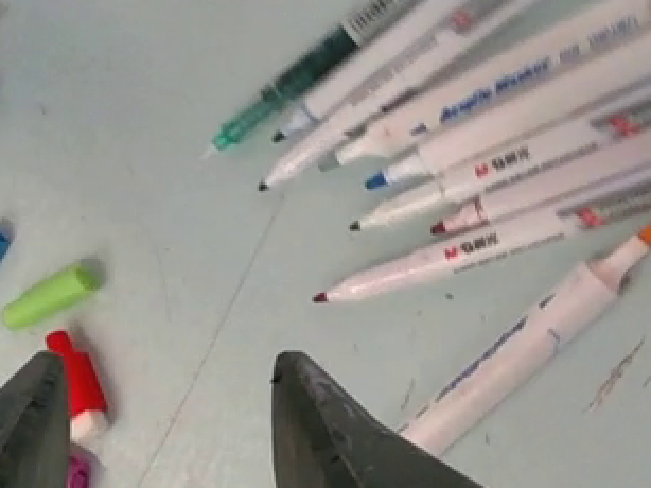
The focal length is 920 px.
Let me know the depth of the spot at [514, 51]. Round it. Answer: 26cm.
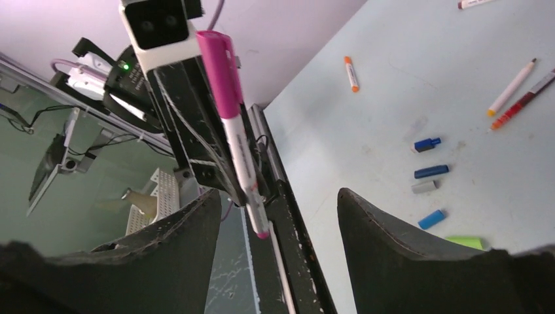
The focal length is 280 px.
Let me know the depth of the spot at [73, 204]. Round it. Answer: 131cm.
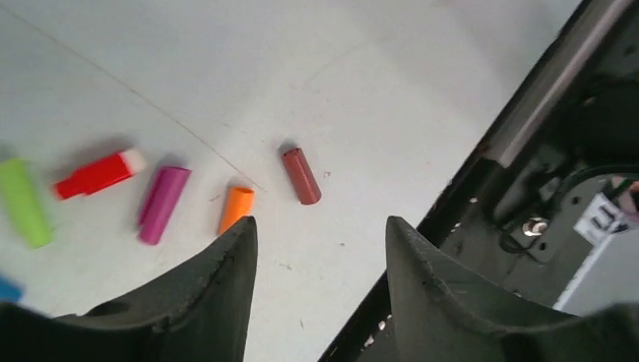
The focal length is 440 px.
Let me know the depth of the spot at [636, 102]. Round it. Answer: 25cm.
